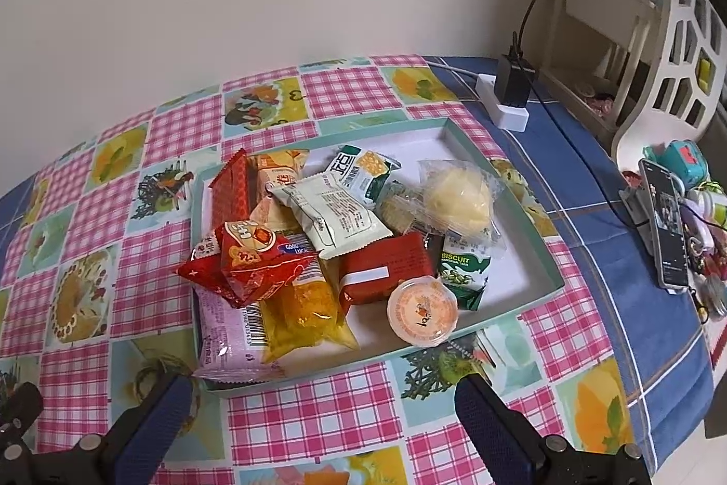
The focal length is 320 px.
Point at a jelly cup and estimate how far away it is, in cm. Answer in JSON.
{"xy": [422, 312], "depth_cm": 20.3}
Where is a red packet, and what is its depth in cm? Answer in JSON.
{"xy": [247, 263], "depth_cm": 18.1}
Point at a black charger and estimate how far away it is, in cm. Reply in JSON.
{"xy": [512, 96], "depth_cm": 31.5}
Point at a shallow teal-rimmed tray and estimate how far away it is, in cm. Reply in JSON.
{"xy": [542, 247], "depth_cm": 22.8}
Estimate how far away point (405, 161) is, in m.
0.323
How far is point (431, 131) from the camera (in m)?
0.330
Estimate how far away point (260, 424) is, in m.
0.216
